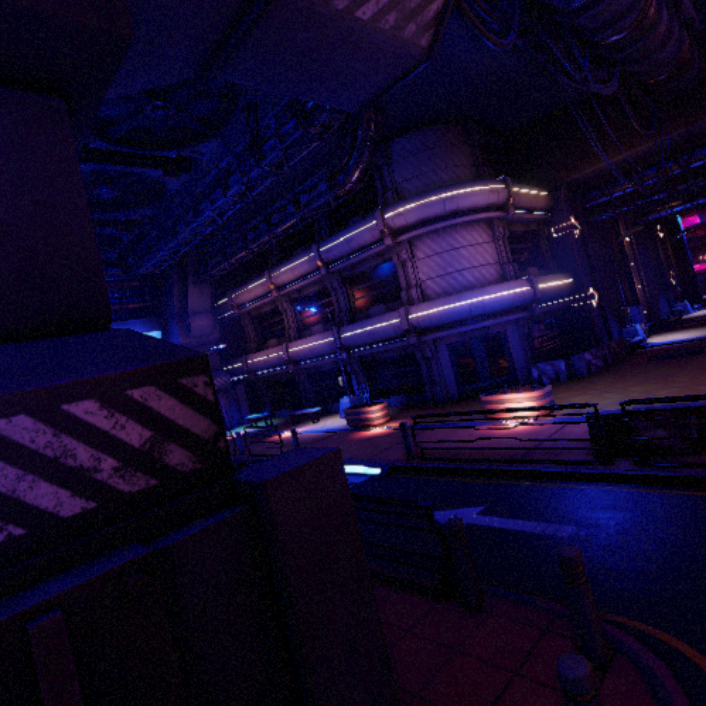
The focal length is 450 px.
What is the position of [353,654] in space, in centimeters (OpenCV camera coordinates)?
(0, 217, 339)

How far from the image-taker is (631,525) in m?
7.04

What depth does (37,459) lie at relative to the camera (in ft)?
9.00

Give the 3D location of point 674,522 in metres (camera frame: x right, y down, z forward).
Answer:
(4.77, 2.50, 6.83)

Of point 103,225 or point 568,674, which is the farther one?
point 103,225

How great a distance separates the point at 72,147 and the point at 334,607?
4.00 meters

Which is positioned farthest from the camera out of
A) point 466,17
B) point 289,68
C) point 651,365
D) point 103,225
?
point 103,225

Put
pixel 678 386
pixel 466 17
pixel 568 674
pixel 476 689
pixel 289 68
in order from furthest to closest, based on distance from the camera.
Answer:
pixel 678 386 > pixel 466 17 > pixel 289 68 > pixel 476 689 > pixel 568 674

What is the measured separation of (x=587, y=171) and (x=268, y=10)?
72.2 ft

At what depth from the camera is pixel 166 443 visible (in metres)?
3.24

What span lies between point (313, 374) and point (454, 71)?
702 inches

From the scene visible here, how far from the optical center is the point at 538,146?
2343 centimetres

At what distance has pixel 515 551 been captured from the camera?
23.4ft

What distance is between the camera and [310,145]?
45.5 feet

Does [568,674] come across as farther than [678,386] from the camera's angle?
No

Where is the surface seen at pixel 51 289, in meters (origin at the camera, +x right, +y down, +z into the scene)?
(-2.17, -0.47, 3.26)

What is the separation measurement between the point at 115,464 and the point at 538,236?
81.8 ft

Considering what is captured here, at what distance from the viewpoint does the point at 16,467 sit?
2673 millimetres

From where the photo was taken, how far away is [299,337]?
28126 millimetres

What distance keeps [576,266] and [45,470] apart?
25208 mm

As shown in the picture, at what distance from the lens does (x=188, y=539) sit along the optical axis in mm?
2896

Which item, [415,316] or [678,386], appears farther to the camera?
[415,316]

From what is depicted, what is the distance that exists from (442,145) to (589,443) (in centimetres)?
1497
